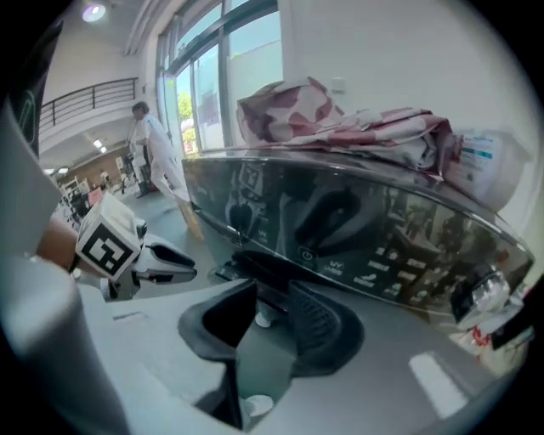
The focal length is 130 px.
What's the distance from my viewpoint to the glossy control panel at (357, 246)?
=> 7.7 centimeters
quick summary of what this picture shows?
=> A fisheye wrist view of dark gripper fingers in front of a shiny black appliance with crumpled red-and-white cloth on top, with a person in light clothing standing near tall windows in the background.
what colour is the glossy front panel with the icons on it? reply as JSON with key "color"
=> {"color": "black"}
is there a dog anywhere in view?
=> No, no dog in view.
